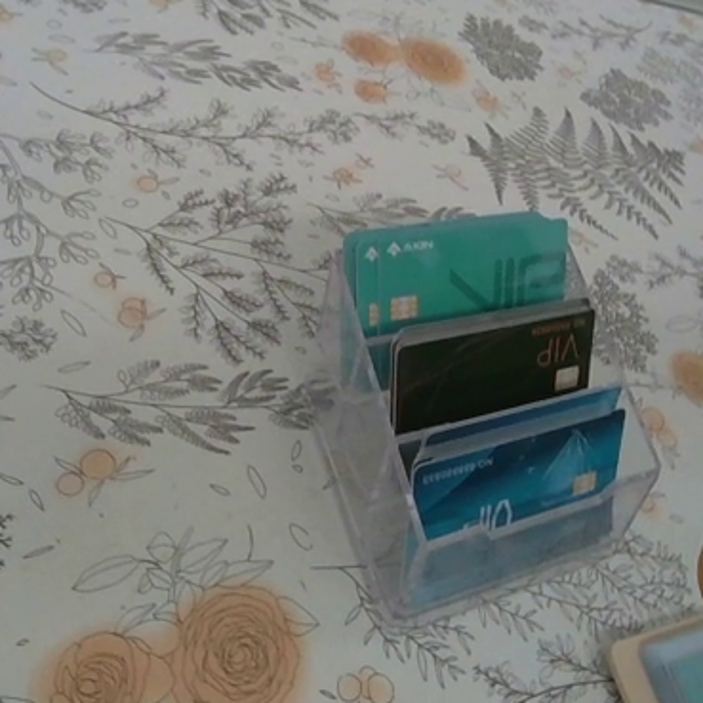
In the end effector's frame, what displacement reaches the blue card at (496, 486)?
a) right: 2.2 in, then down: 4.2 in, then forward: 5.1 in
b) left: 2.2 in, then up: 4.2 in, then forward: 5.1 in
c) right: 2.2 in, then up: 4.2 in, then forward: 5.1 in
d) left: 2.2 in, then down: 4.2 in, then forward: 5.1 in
a
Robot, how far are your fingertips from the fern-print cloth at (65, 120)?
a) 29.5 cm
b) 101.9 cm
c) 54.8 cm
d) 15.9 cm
a
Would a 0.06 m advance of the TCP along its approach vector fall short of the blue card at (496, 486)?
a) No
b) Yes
b
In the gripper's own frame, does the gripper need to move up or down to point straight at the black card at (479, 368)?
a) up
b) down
b
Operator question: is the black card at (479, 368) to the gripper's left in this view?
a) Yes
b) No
b
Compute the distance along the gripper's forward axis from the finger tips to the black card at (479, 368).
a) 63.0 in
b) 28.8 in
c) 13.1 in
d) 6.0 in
d
